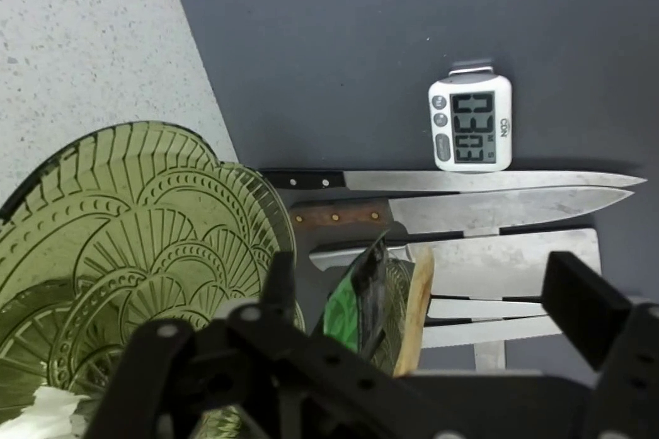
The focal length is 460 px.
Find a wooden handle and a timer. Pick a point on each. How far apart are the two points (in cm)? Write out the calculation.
Wooden handle: at (366, 211), depth ≈ 46.8 cm
Timer: at (469, 96), depth ≈ 35.8 cm
Difference across the image ≈ 11.3 cm
Depth difference = 46.8 − 35.8 = 11.0 cm
Total distance = √(difference across the image² + depth difference²) = √(11.3² + 11.0²) = 15.8 cm
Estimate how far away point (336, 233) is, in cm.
50.4
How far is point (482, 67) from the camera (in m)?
0.362
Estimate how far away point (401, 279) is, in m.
0.279
